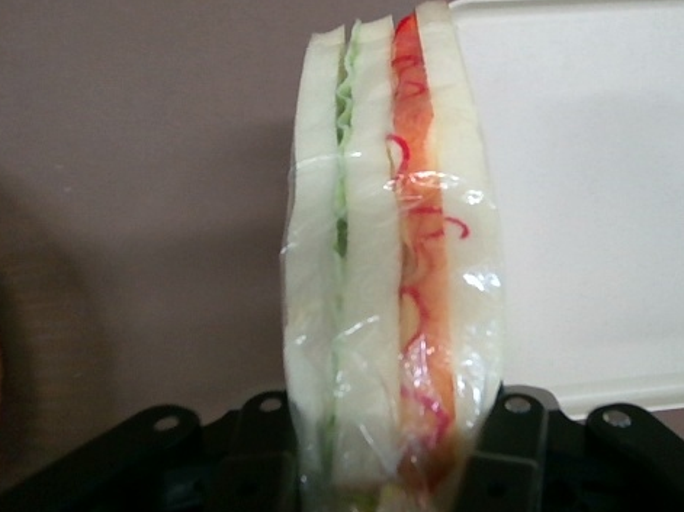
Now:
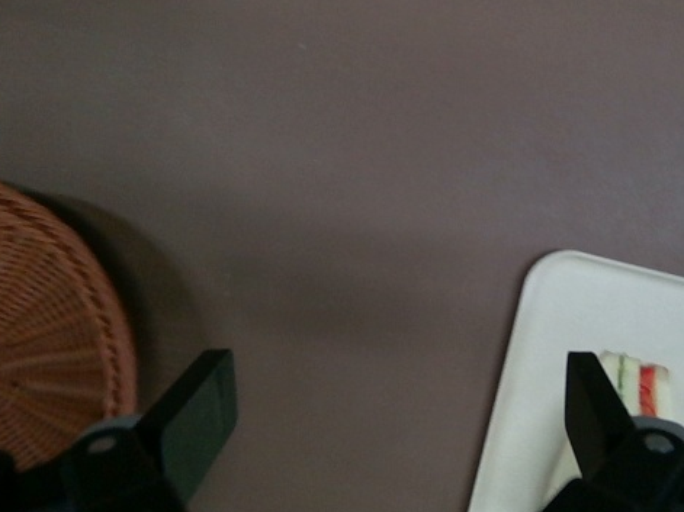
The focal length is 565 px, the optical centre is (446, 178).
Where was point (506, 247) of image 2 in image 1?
hidden
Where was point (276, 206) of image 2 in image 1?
[86, 65]
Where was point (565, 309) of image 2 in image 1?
[475, 77]
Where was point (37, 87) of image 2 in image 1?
out of view
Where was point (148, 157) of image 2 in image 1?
out of view
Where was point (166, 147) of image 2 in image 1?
out of view
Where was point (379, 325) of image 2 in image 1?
[265, 167]
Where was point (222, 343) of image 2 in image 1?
[83, 251]
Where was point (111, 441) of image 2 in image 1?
on the gripper
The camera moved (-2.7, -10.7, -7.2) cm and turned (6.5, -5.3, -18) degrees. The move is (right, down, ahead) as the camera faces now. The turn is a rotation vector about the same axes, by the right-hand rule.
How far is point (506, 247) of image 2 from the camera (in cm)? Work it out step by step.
Same point in image 1: hidden, so can't triangulate
Depth ≈ 42.1 cm
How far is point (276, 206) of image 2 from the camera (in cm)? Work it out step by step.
Same point in image 1: (86, 65)
Lens distortion: small
With the camera's turn undone = (86, 65) rotated by (-6.5, 5.3, 18) degrees = (201, 44)
Parallax in y = 44 − 206 = -162 px
Pixels from centre = 44 − 178 = -134 px
Depth = (focal length × move down − pixels from centre × move ahead) / parallax = (565 × (-10.7) − (-134) × (-7.2)) / (-162) = (-6045.5 − 964.8) / (-162) = -7010.3 / (-162) = 43.3 cm
